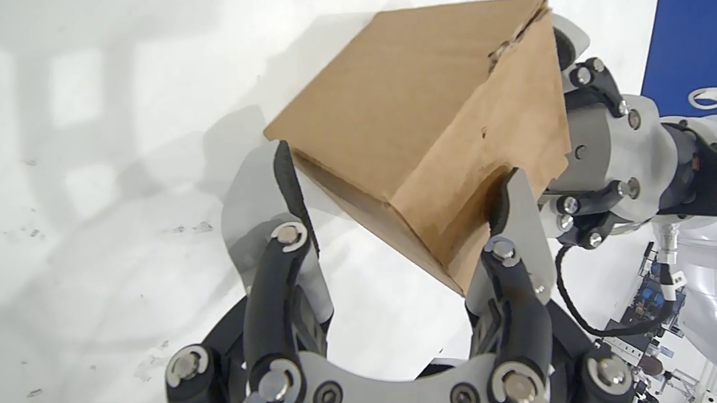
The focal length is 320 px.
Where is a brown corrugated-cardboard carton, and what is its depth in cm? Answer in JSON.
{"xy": [411, 127], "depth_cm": 9.9}
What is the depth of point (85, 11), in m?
0.086
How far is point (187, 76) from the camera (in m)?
0.109
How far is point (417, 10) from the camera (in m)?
0.137
